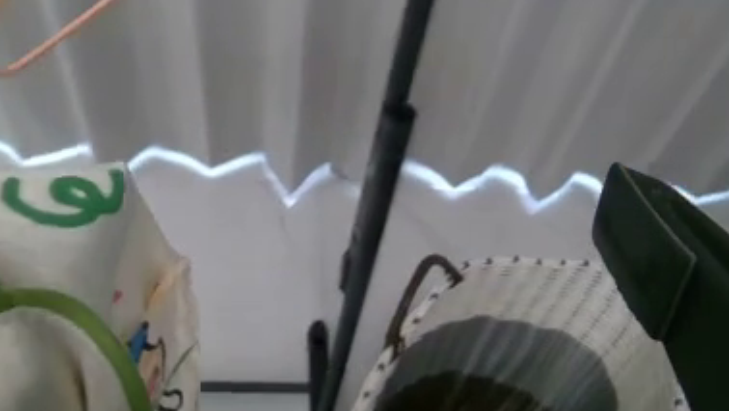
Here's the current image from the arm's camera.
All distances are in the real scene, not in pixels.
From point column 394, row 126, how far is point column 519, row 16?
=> That's roughly 27.8in.
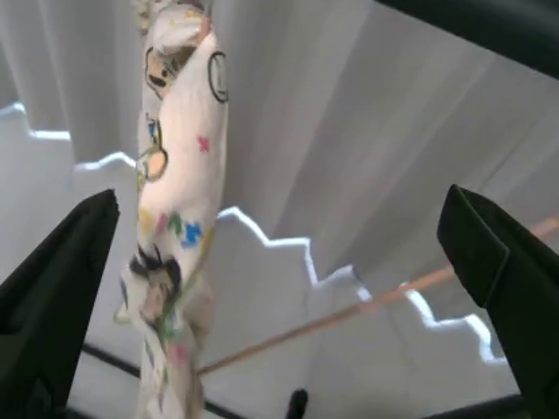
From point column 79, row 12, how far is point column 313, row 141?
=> That's roughly 23.3in.
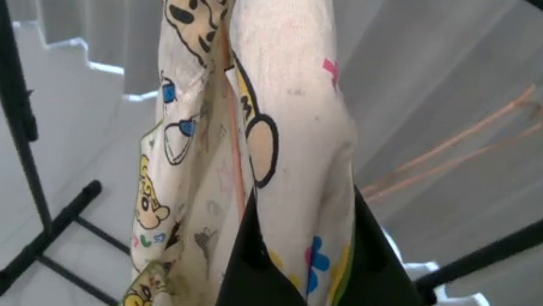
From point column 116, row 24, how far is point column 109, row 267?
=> That's roughly 30.9in.
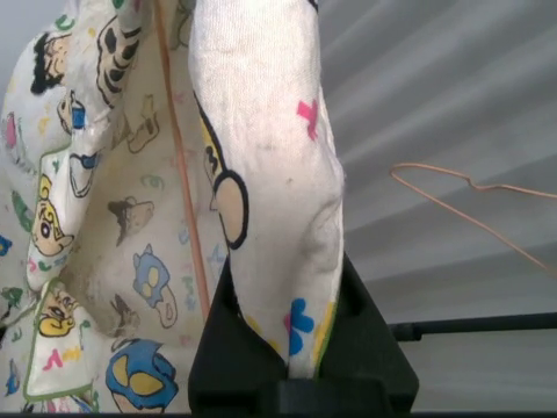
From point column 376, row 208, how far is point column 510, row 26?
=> That's roughly 25.1in.
